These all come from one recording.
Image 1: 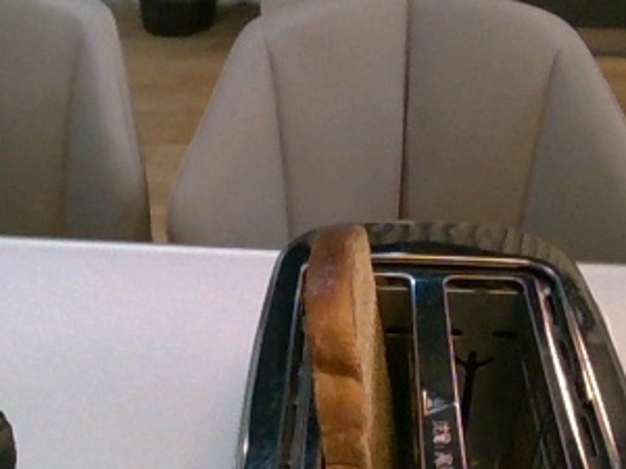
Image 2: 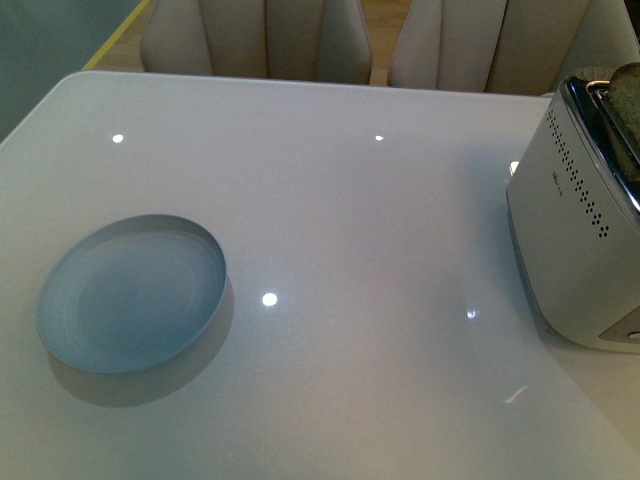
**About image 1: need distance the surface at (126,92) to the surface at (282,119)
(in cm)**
18.0 cm.

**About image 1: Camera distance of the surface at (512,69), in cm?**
87.8 cm.

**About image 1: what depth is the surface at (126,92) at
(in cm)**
90.8 cm.

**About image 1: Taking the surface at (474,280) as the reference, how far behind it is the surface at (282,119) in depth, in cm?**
46.6 cm.

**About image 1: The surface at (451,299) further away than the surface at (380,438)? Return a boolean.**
True

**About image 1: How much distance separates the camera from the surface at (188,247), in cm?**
79.7 cm.

